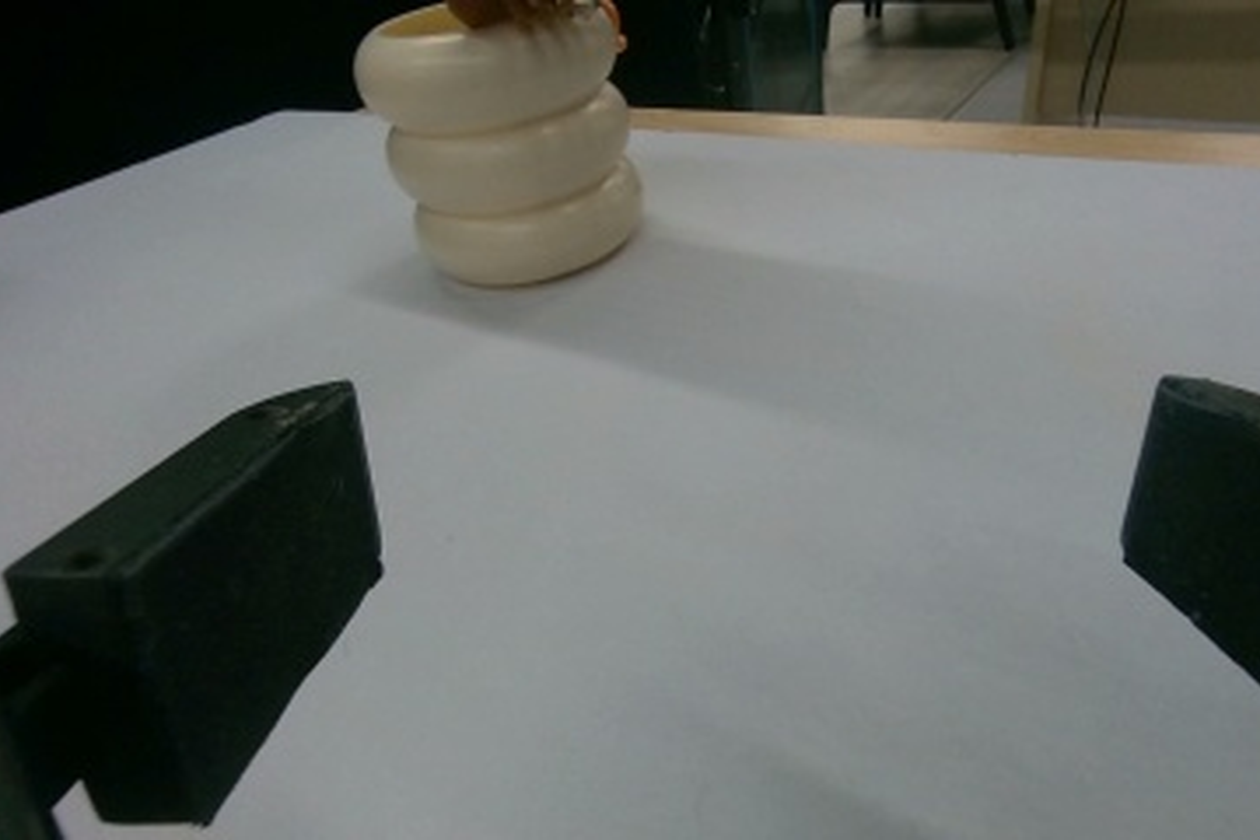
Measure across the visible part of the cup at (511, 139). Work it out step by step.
True span ≈ 9.7 cm
Edge pixels: (389, 154), (629, 126)
Span in pixels = sqrt((629 - 389)^2 + (154 - 126)^2) = 242 px
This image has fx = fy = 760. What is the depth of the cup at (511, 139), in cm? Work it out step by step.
Distance from the camera = focal length * true span / span in pixels = 760 * 9.7 / 242 = 30.5 cm
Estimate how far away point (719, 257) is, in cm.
32.5
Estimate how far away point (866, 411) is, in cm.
22.9
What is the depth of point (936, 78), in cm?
299.2
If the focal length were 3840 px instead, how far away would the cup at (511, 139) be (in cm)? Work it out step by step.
Distance from the camera = focal length * true span / span in pixels = 3840 * 9.7 / 242 = 153.9 cm
